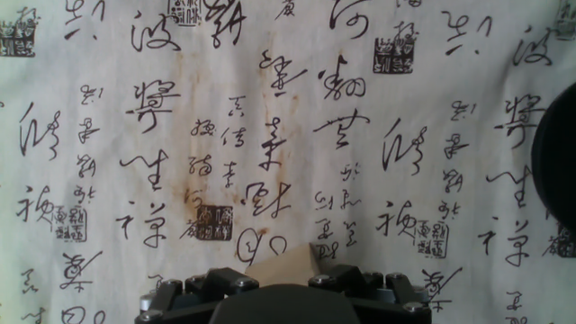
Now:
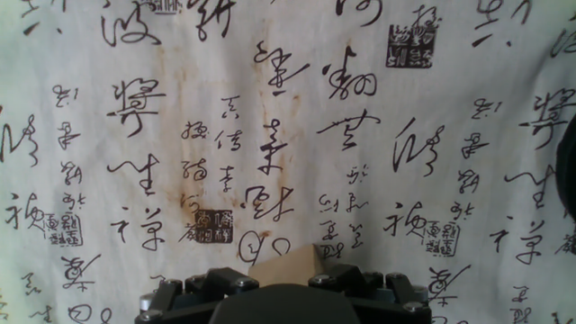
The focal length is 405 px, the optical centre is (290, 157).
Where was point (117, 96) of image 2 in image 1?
[137, 96]
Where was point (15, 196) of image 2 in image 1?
[29, 189]
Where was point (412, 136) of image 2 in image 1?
[399, 136]
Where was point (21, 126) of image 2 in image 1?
[46, 121]
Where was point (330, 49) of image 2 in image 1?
[325, 57]
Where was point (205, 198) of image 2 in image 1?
[208, 193]
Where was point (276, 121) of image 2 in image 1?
[277, 119]
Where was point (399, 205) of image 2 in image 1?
[389, 204]
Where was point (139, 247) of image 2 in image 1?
[141, 243]
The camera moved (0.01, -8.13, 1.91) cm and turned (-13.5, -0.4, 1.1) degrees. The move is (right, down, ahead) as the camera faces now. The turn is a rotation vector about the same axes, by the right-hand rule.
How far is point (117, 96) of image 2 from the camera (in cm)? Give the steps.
In image 1: (137, 96)
Lens distortion: small
With the camera's turn undone = (137, 96) rotated by (13.5, 0.4, -1.1) degrees = (128, -4)
Disparity in y = -4 − 96 = -100 px
Pixels from centre = -4 − 157 = -161 px
Depth = (focal length × move down − pixels from centre × move ahead) ÷ disparity = (405 × (-8.13) − (-161) × 1.91) ÷ (-100) = (-3292.65 − (-307.51)) ÷ (-100) = -2985.14 ÷ (-100) = 29.9 cm
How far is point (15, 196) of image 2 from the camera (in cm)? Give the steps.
In image 1: (29, 189)
Lens distortion: small
With the camera's turn undone = (29, 189) rotated by (13.5, 0.4, -1.1) degrees = (31, 98)
Disparity in y = 98 − 196 = -98 px
Pixels from centre = 98 − 157 = -59 px
Depth = (focal length × move down − pixels from centre × move ahead) ÷ disparity = (405 × (-8.13) − (-59) × 1.91) ÷ (-98) = (-3292.65 − (-112.69)) ÷ (-98) = -3179.96 ÷ (-98) = 32.4 cm
